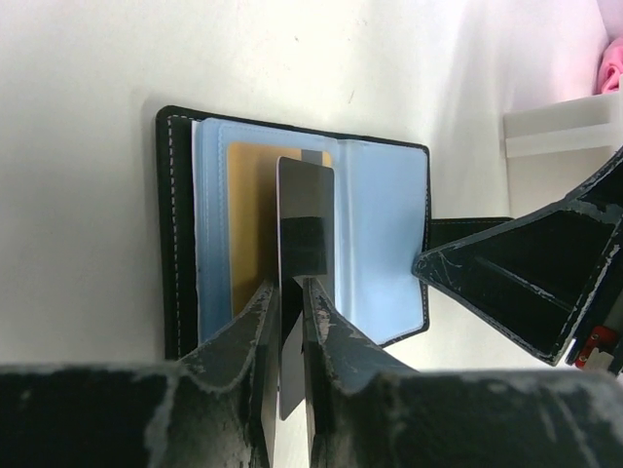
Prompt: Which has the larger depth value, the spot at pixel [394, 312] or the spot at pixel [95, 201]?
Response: spot at pixel [394, 312]

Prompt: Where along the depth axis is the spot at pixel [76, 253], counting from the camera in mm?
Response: 115

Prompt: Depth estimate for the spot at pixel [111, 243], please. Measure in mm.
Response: 122

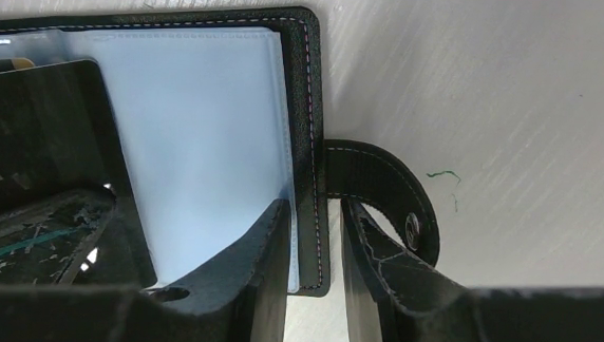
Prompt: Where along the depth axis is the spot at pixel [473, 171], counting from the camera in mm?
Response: 144

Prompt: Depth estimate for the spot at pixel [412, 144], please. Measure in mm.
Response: 142

